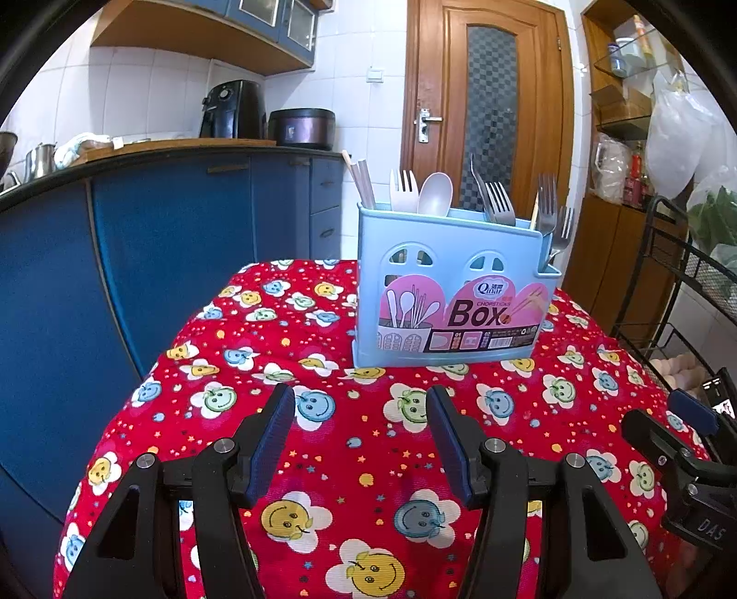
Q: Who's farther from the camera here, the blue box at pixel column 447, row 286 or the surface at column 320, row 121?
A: surface at column 320, row 121
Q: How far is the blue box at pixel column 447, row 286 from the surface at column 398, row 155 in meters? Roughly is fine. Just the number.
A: 1.29
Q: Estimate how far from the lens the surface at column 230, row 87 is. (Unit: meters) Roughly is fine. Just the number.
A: 0.66
